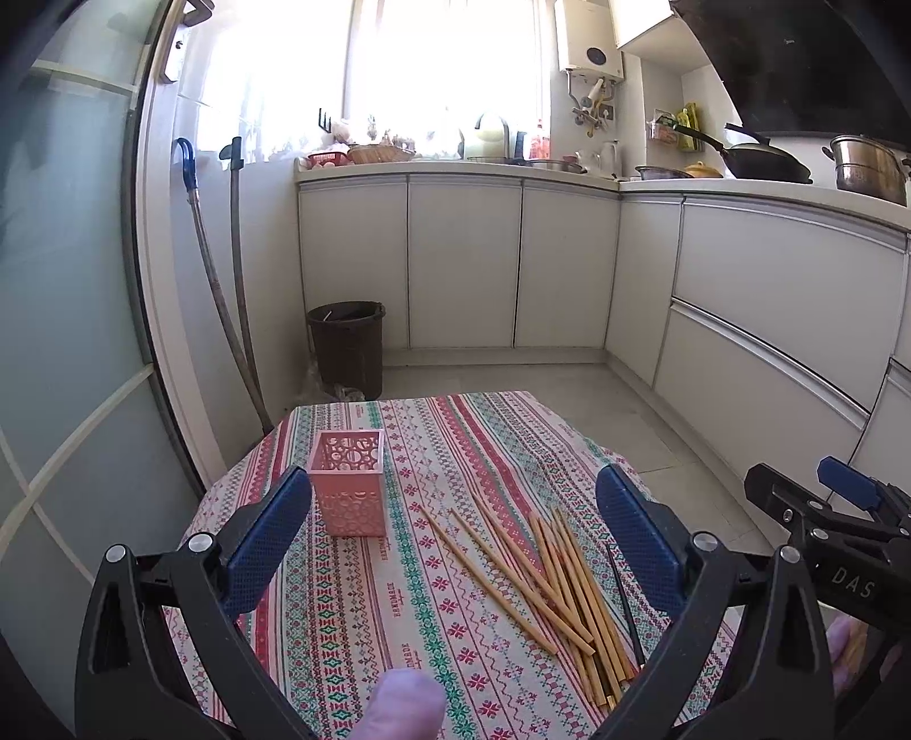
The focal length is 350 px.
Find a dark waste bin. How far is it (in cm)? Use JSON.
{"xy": [346, 330], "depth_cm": 100.0}
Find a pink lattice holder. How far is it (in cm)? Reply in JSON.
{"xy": [346, 461], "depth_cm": 38.8}
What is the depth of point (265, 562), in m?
0.073
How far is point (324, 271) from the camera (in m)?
1.191
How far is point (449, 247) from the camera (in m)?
1.196
